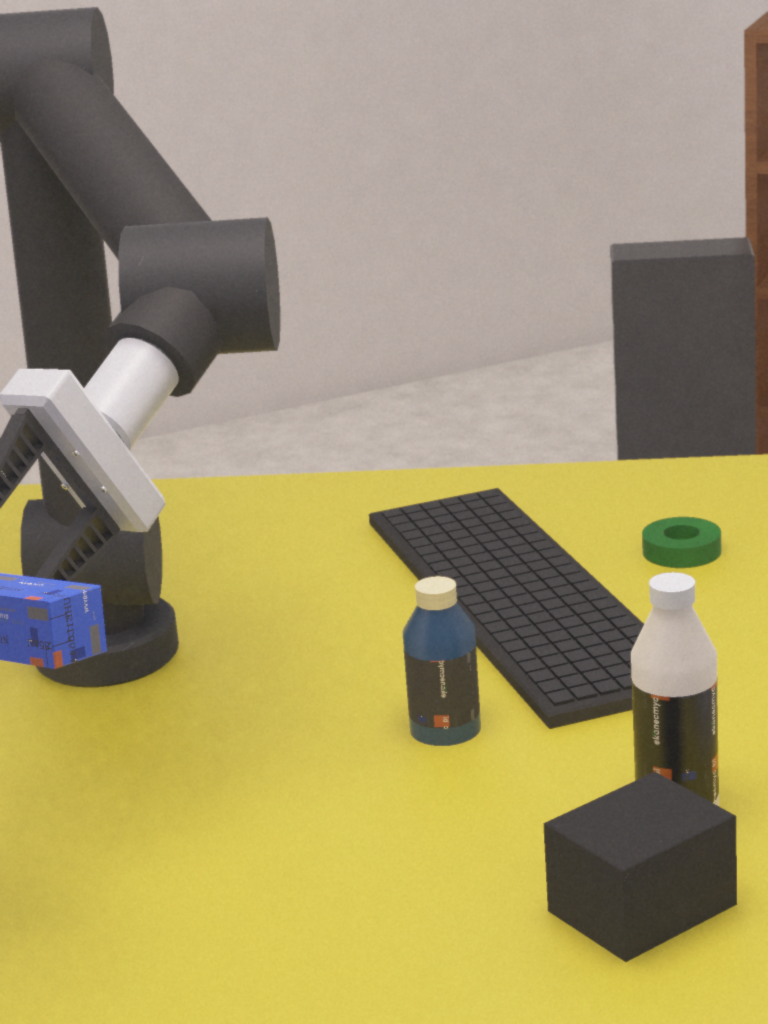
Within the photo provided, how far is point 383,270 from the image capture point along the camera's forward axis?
15.364ft

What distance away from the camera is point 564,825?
1.34 metres

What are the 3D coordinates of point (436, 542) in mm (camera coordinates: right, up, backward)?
(47, -27, -1892)

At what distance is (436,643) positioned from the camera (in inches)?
61.24

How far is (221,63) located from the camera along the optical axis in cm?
438.3

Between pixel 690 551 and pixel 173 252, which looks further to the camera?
pixel 690 551

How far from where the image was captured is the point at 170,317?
140.9 centimetres

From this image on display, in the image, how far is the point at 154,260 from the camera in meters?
1.43

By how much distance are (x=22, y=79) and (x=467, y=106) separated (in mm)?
3132

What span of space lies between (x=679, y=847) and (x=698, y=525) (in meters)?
0.60

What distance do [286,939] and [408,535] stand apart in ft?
1.98

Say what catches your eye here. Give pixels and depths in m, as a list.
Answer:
- keyboard (523, 602): 1.766 m
- box (641, 865): 1.302 m

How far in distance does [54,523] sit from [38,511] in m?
0.02

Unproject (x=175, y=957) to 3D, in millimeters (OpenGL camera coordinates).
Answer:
(-133, -285, -1361)

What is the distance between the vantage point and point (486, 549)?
1875 mm

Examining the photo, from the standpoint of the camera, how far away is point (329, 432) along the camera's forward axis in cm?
454.8

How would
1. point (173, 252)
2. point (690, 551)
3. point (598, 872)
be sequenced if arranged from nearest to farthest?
point (598, 872) < point (173, 252) < point (690, 551)

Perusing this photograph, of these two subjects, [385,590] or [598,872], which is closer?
[598,872]
